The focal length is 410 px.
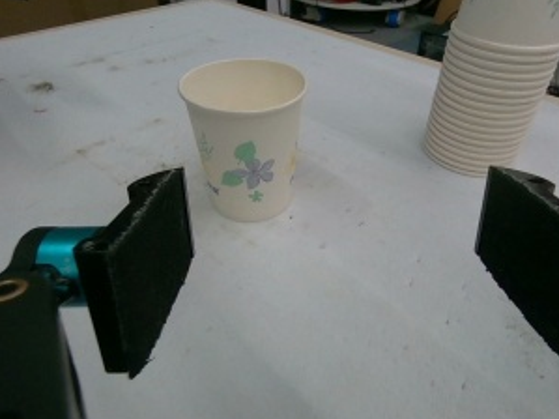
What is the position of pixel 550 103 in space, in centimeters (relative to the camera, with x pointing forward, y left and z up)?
(38.5, -26.8, 10.5)

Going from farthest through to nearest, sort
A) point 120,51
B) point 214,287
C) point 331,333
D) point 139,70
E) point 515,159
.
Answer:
1. point 120,51
2. point 139,70
3. point 515,159
4. point 214,287
5. point 331,333

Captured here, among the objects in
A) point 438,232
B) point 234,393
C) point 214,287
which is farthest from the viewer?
point 438,232

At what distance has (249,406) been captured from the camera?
169mm

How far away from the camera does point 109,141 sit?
1.097 feet

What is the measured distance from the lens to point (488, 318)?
0.20 metres

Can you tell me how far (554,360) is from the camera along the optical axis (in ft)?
0.59

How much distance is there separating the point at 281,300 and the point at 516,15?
0.21 metres

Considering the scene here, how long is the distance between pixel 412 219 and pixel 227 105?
0.14 m

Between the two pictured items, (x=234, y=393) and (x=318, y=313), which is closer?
(x=234, y=393)

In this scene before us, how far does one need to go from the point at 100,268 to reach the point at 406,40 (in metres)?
2.81

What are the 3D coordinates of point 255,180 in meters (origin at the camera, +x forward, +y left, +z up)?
(0.236, 0.014, 0.017)

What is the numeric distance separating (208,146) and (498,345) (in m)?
0.18

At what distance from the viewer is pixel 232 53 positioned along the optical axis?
0.49 meters

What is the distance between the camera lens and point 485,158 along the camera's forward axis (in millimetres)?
282

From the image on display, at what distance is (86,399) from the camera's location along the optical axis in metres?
0.17

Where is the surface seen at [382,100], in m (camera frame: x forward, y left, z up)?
(0.392, -0.101, 0.107)

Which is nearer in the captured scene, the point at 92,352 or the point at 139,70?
the point at 92,352

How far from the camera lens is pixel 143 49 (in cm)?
50.0

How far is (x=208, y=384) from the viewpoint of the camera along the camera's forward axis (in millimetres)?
176

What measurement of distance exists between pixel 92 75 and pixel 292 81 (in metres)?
0.29

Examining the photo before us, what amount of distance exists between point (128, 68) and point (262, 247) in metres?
0.32
